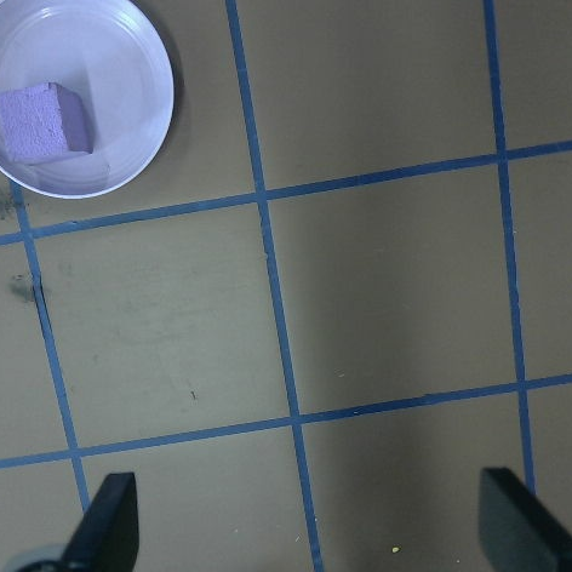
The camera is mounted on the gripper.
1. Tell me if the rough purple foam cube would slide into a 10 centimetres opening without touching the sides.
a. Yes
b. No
a
